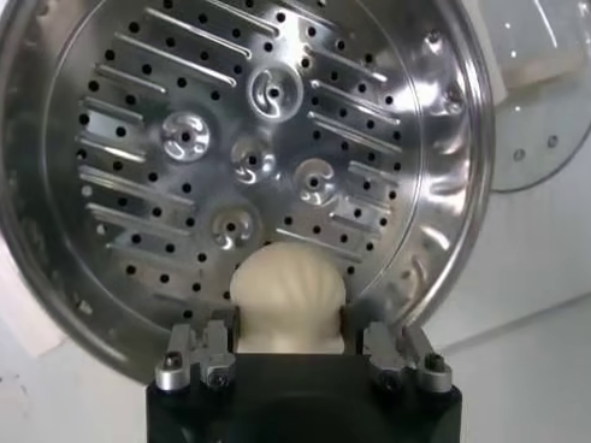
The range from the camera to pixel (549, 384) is 45.1 centimeters.
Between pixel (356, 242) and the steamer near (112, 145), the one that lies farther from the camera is pixel (356, 242).
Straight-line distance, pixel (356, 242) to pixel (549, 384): 31.4 centimeters.
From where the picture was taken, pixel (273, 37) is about 28.4 centimeters away.
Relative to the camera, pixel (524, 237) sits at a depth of 56.0 centimeters.
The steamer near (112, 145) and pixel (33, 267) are 10.2 centimeters apart.
